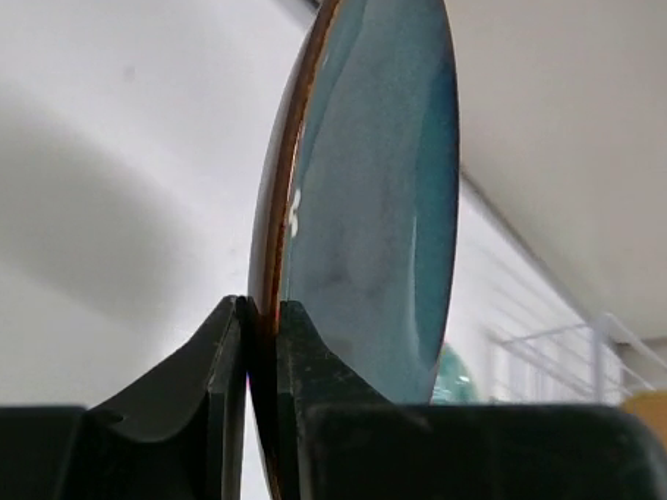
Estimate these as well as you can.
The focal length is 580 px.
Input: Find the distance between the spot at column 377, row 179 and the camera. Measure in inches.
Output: 8.8
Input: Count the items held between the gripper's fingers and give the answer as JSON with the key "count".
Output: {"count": 1}
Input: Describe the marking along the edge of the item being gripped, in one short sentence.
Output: A brown band runs along its rim.
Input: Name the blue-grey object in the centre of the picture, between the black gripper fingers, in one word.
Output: Plate
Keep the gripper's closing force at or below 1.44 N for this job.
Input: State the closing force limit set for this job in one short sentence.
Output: The closing force limit is 1.44 N.
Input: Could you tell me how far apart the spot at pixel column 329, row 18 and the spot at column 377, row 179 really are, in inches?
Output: 3.2
